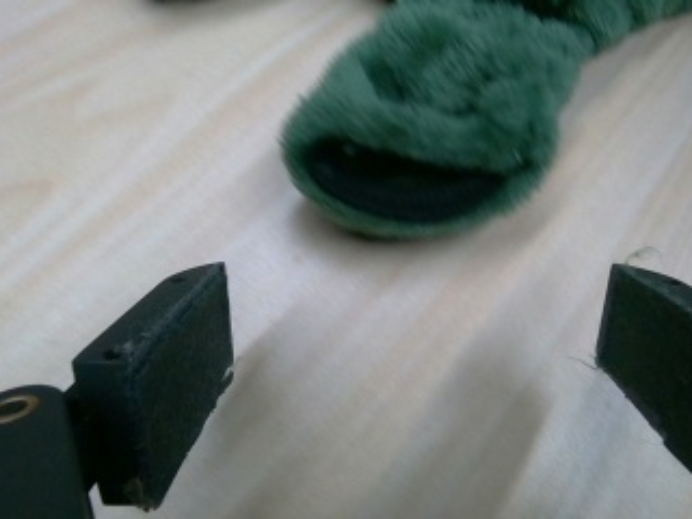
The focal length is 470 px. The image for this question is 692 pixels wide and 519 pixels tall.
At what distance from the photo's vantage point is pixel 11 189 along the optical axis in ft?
0.432

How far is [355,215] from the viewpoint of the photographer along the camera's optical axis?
115mm

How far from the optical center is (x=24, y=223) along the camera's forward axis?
0.418 feet

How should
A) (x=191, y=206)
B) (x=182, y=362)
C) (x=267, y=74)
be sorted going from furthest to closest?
1. (x=267, y=74)
2. (x=191, y=206)
3. (x=182, y=362)

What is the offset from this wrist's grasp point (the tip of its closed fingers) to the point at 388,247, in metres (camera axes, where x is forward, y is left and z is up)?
(0.015, 0.005, 0.011)

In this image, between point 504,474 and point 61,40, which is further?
point 61,40

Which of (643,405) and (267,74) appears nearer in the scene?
(643,405)

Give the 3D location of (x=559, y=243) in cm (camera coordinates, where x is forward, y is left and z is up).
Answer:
(13.0, -6.1, 0.5)

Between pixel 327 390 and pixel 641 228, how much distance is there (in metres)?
0.102

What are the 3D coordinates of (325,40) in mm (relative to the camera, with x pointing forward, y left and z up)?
(160, 7, 75)

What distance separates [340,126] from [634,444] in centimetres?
10.3

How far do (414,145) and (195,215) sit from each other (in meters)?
0.063

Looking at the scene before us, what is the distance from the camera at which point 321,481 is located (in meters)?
0.104

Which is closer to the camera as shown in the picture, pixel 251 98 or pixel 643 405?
pixel 643 405

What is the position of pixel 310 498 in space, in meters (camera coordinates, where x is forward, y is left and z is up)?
(0.102, 0.008, -0.052)

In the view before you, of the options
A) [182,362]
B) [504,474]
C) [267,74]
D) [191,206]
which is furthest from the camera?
[267,74]

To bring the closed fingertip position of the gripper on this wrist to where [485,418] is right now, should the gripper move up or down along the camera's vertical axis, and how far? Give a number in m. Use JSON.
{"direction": "down", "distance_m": 0.030}

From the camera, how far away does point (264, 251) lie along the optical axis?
0.414 ft

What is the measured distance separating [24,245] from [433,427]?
0.113m

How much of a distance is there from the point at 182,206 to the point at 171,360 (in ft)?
0.245

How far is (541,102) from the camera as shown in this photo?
10.9 centimetres

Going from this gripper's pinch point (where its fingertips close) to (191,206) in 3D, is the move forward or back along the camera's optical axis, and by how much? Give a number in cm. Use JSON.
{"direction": "forward", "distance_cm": 1.9}

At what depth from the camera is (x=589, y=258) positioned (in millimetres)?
128

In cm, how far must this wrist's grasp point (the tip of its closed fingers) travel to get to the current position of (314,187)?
3.5

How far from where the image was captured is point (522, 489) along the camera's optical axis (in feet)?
0.340

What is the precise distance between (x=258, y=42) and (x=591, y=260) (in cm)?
12.6

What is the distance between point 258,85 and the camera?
150 mm
